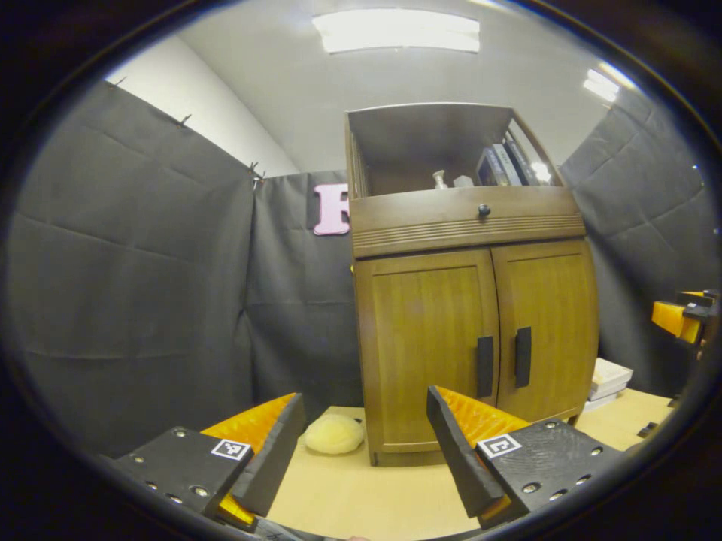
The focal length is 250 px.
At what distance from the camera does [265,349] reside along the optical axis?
3.174ft

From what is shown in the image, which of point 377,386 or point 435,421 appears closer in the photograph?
point 435,421

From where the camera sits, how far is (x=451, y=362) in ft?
1.258

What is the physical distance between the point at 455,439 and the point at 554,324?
1.382 feet

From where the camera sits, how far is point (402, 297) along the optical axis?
1.299ft

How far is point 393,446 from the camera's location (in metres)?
0.371

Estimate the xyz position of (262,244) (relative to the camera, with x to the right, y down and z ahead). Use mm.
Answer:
(-451, -135, 1029)

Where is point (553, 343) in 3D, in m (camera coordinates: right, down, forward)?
(0.368, 0.158, 0.333)

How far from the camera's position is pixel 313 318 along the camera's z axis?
3.180ft

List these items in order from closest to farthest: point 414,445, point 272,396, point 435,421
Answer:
point 435,421, point 414,445, point 272,396

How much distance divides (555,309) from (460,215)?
276 millimetres

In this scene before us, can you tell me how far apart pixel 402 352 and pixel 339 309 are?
23.66 inches

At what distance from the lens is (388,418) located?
1.233 ft

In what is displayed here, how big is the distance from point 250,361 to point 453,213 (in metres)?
1.058

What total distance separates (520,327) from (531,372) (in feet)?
0.366

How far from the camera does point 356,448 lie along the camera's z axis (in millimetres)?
449

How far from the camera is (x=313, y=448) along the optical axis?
43.9 centimetres

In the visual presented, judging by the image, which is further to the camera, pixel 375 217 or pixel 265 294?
pixel 265 294

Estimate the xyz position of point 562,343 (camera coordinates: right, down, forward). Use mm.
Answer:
(395, 160, 330)

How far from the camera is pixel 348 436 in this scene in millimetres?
470

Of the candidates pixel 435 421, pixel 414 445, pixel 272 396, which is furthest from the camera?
pixel 272 396

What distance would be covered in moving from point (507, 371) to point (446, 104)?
83.6 cm

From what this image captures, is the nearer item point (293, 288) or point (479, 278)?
point (479, 278)
